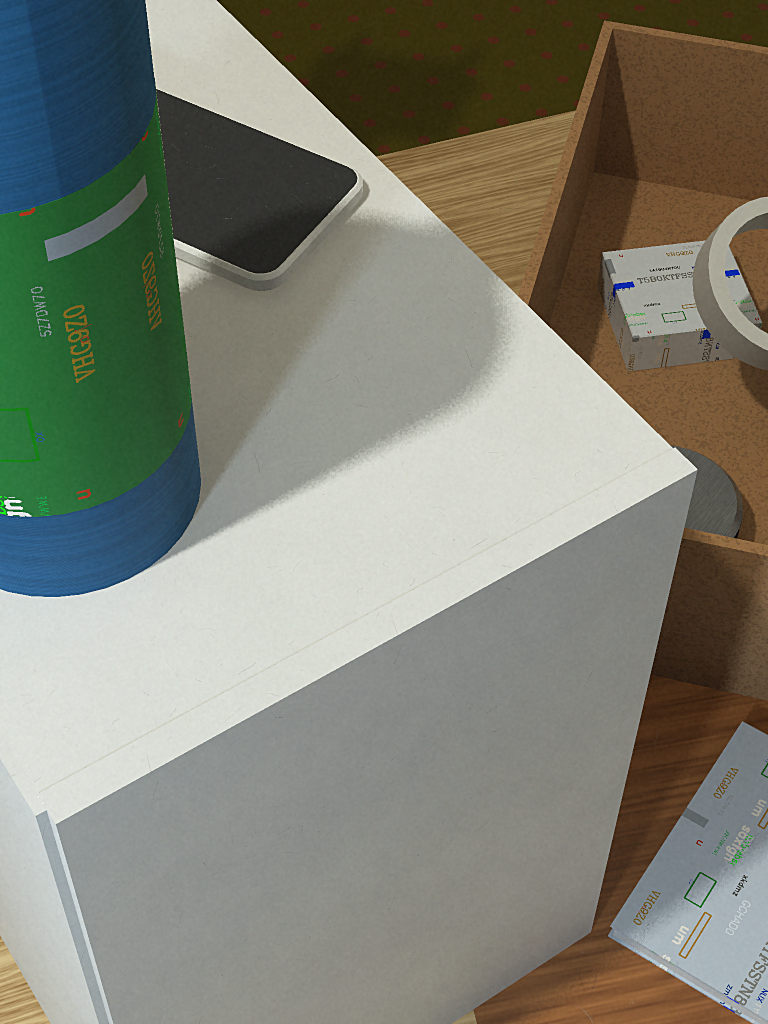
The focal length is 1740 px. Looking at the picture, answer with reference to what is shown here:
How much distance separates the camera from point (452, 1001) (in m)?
0.793

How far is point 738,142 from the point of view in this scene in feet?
3.736

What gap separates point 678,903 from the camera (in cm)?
84.1

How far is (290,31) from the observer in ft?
7.564

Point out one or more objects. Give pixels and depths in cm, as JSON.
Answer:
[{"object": "box", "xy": [664, 305], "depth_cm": 106.5}]

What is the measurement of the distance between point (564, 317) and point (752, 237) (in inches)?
5.89

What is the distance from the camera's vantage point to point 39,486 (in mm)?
496

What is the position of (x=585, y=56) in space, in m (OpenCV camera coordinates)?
(0.264, -0.596, 2.277)

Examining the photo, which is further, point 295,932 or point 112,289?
point 295,932

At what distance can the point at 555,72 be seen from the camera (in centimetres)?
225.5

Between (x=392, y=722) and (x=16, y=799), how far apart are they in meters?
0.125

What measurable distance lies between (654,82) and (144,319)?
726 mm

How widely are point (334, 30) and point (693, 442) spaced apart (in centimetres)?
142.6

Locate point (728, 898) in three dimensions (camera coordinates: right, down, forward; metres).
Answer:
(0.167, 0.187, 0.842)

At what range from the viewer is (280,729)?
526 millimetres

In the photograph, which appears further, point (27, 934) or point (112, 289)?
point (27, 934)

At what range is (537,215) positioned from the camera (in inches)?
45.91

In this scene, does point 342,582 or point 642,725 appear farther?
point 642,725
